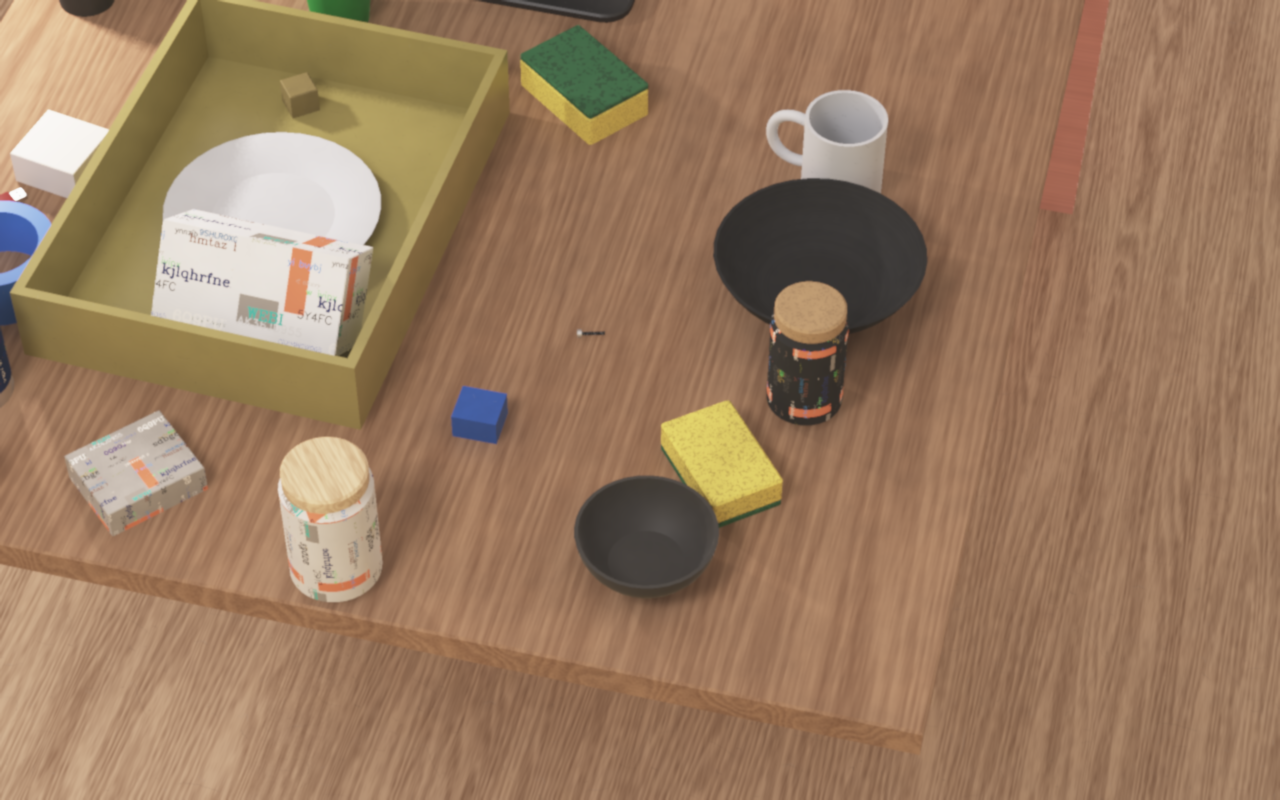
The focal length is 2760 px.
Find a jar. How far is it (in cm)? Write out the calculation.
Position in the image: (807, 353)
Edges: (801, 424), (813, 282)
Size in pixels = √((813 − 801)² + (424 − 282)²) = 143 px
Real size ≈ 12.2 cm
Depth = focal length × real size ÷ size in pixels = 2760 × 12.2 ÷ 143 = 235.5 cm
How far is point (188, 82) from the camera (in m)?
2.535
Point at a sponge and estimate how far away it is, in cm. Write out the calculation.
Position in the image: (722, 462)
Edges: (688, 414), (754, 514)
Size in pixels = √((754 − 688)² + (514 − 414)²) = 120 px
Real size ≈ 10.1 cm
Depth = focal length × real size ÷ size in pixels = 2760 × 10.1 ÷ 120 = 232.3 cm
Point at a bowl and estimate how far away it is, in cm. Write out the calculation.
Position in the image: (646, 535)
Edges: (574, 536), (718, 536)
Size in pixels = 718 − 574 = 144 px
Real size ≈ 11.3 cm
Depth = focal length × real size ÷ size in pixels = 2760 × 11.3 ÷ 144 = 216.6 cm
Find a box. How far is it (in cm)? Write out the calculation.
Position in the image: (136, 473)
Edges: (85, 498), (187, 447)
Size in pixels = √((187 − 85)² + (498 − 447)²) = 114 px
Real size ≈ 9.1 cm
Depth = focal length × real size ÷ size in pixels = 2760 × 9.1 ÷ 114 = 220.3 cm
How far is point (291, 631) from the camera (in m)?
3.146
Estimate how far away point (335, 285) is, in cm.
225.6
